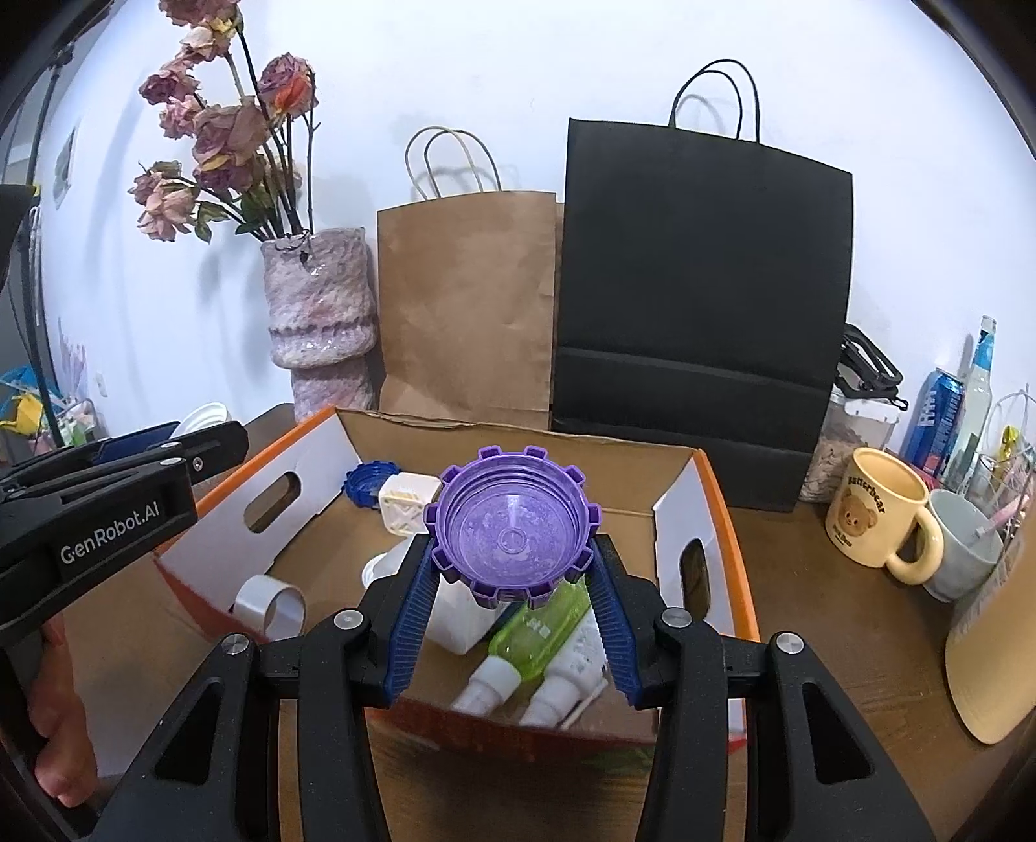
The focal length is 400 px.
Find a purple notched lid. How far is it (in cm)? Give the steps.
Location: (512, 521)
Opposite edges: (427, 526), (597, 526)
Size in pixels = 597 - 427 = 170 px
Actual size ≈ 5.1 cm
Depth = focal length × actual size / size in pixels = 400 × 5.1 / 170 = 12.0 cm
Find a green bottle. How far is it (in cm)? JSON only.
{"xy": [523, 647], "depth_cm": 18.2}
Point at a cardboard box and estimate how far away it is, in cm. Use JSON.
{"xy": [660, 498], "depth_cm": 30.9}
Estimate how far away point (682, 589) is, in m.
0.214
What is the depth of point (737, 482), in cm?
32.1
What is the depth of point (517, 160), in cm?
34.5
